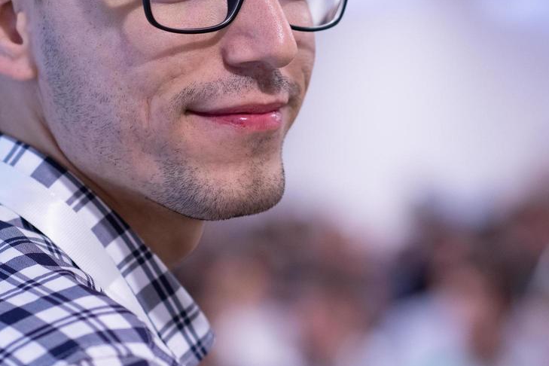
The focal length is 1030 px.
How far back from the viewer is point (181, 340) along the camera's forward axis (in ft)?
3.42

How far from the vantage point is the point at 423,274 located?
5162 mm

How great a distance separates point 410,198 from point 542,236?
2.89 m

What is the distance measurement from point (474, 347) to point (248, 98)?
2.50 m

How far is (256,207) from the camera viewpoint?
99cm

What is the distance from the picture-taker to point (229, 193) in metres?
0.97

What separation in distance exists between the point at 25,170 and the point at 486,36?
777 centimetres

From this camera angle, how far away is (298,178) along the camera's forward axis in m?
7.73

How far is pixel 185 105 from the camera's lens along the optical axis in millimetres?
958

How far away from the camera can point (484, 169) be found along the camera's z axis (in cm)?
878

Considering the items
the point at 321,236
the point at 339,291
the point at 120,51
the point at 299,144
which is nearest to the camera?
the point at 120,51

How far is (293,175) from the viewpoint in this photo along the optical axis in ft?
25.3

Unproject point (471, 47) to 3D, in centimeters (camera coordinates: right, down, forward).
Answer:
(162, -112, 838)

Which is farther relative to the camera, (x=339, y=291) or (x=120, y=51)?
(x=339, y=291)

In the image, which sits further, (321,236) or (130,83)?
(321,236)

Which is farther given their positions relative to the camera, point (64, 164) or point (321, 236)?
point (321, 236)

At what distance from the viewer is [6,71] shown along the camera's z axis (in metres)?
1.02

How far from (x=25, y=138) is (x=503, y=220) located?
5.08 meters

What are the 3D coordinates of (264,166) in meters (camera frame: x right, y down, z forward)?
(-0.01, -0.02, 1.01)

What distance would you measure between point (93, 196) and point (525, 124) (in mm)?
8172

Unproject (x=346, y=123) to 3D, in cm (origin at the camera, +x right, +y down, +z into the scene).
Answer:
(55, -46, 789)

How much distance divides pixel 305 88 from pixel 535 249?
4.04 metres

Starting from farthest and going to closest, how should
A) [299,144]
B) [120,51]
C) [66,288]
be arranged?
1. [299,144]
2. [120,51]
3. [66,288]
